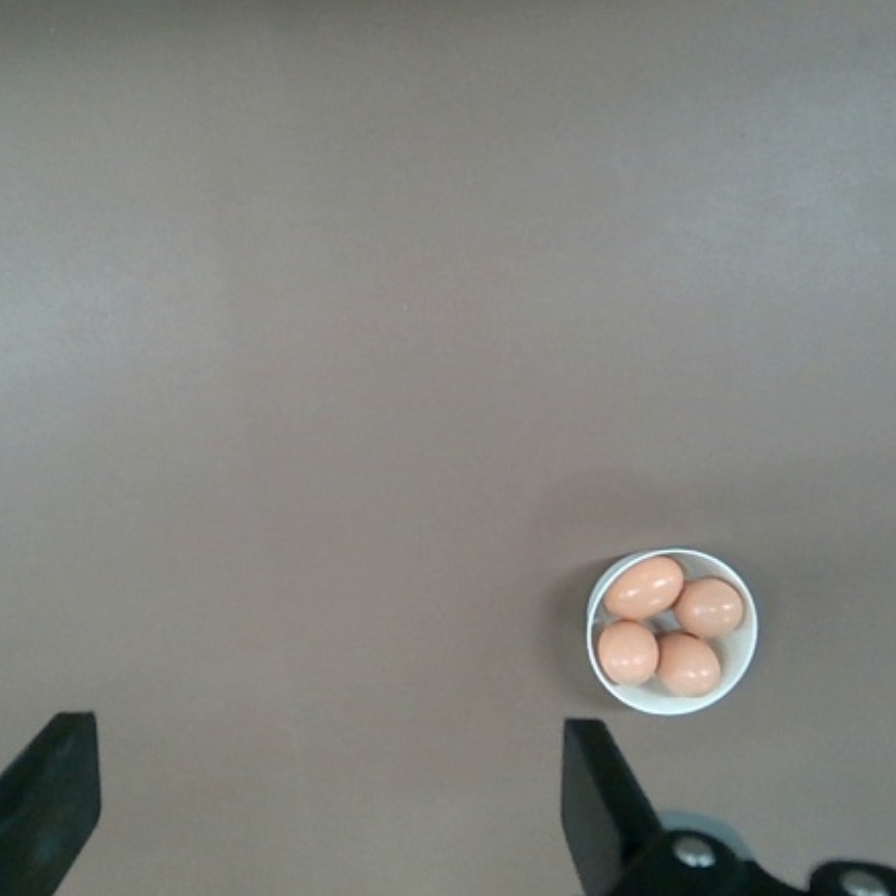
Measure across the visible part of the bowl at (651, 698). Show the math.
True size ≈ 11.6 cm
Endpoints: (586, 632), (757, 632)
Size in the image = 757 - 586 = 171 px
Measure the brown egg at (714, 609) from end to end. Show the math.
True size ≈ 4.2 cm
Endpoints: (679, 597), (741, 618)
Size in the image = √((741 - 679)² + (618 - 597)²) = 65 px
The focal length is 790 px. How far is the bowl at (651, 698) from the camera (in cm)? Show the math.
Distance from the camera = focal length × true size / size in the image = 790 × 11.6 / 171 = 53.6 cm
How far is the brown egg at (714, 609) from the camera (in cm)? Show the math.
Distance from the camera = focal length × true size / size in the image = 790 × 4.2 / 65 = 51.0 cm
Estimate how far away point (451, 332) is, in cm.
56.3
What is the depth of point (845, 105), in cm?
54.5
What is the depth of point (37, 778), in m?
0.12
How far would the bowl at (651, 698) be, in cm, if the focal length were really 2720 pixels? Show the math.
Distance from the camera = focal length × true size / size in the image = 2720 × 11.6 / 171 = 184.5 cm
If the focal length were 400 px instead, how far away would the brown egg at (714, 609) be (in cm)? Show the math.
Distance from the camera = focal length × true size / size in the image = 400 × 4.2 / 65 = 25.8 cm
